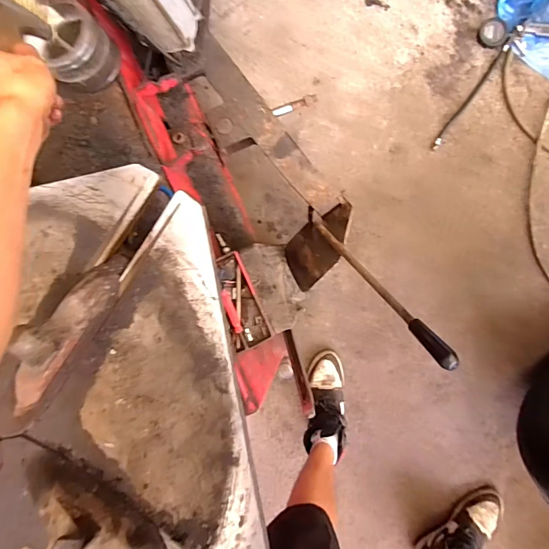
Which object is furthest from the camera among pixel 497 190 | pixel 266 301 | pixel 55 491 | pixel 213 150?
pixel 497 190

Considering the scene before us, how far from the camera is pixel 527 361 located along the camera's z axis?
3.348 ft

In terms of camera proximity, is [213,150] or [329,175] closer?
[213,150]

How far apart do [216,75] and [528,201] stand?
2.952 ft

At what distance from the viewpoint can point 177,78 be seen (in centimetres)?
67.0

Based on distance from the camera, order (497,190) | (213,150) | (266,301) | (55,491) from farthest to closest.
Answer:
(497,190), (213,150), (266,301), (55,491)

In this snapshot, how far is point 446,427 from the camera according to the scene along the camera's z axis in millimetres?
1069

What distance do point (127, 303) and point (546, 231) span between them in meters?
1.083

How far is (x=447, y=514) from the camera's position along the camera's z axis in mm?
1055

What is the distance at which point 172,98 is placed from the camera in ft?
2.568

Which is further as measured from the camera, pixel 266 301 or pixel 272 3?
pixel 272 3

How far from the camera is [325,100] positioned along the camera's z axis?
1.076m

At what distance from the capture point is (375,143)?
41.58 inches

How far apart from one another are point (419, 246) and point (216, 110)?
686 millimetres

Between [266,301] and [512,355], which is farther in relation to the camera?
[512,355]

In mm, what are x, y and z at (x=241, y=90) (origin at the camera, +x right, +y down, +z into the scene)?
(-70, -409, 789)

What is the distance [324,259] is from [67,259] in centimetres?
44.6

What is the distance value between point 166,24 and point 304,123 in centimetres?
57.2

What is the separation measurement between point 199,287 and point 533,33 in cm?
117.8

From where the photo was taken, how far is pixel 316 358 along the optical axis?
1.100 meters

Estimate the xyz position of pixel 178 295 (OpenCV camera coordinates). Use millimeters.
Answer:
(-99, 18, 422)

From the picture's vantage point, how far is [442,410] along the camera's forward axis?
1.073 meters

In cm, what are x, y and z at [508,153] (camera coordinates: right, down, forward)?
(67.2, -34.7, 99.0)
